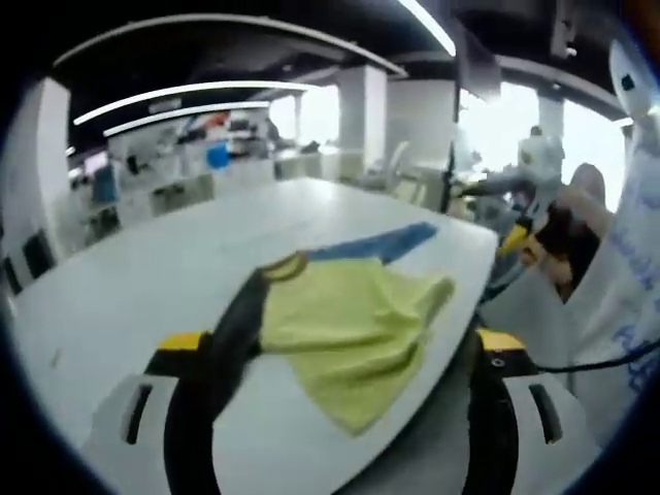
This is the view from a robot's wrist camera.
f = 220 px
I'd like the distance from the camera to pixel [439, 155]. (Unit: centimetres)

approximately 406 centimetres

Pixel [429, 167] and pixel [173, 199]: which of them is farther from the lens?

pixel [173, 199]

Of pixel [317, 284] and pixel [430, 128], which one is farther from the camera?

pixel [430, 128]

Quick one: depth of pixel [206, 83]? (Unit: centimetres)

approximately 321 centimetres

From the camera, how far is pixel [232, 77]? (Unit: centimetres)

approximately 347 centimetres

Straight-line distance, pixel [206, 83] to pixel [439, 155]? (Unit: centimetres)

approximately 536 centimetres

